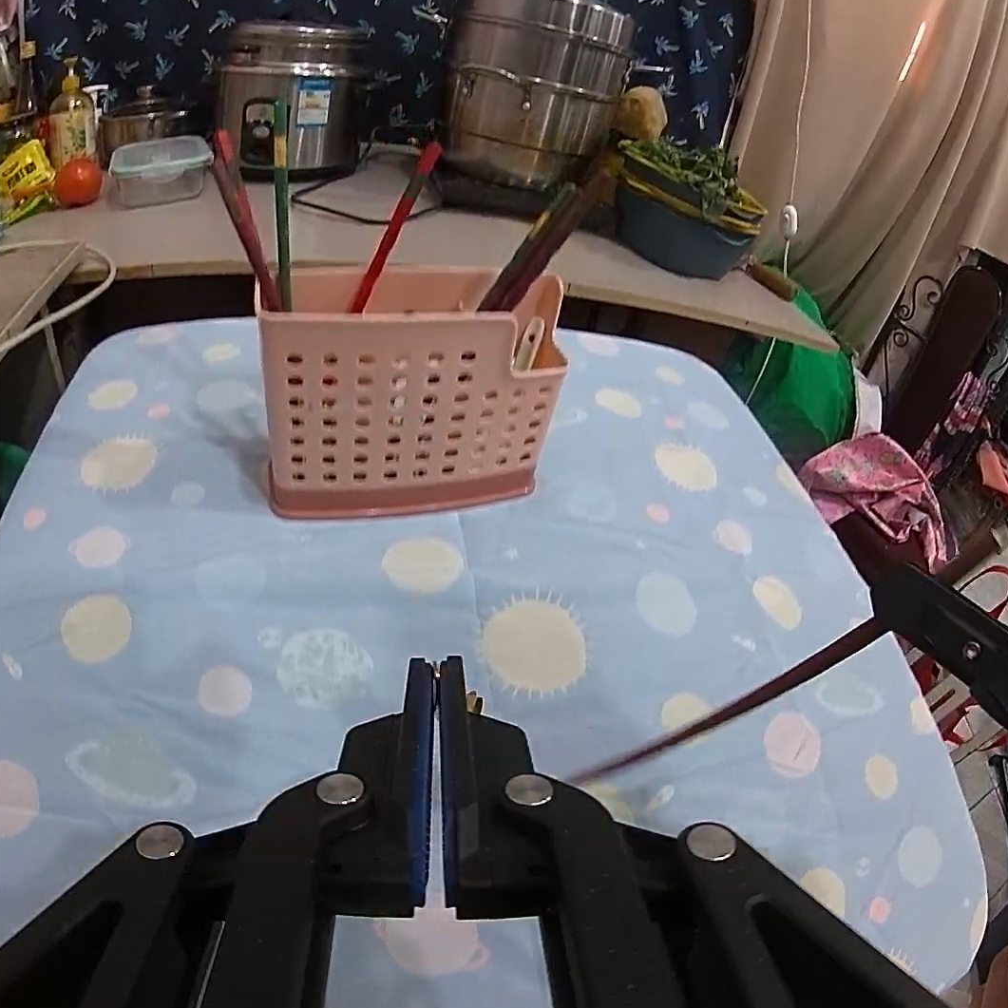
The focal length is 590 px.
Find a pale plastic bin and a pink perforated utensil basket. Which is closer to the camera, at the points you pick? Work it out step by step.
Pale plastic bin: at (151, 173), depth ≈ 61.4 cm
Pink perforated utensil basket: at (394, 408), depth ≈ 32.8 cm
Depths: 32.8 < 61.4
Answer: pink perforated utensil basket
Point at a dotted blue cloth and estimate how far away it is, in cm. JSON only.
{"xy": [161, 649], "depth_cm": 29.5}
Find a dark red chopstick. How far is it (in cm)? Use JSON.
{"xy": [431, 151], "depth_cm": 28.9}
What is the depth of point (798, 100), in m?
0.751
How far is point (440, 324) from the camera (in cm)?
29.1
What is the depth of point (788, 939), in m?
0.046
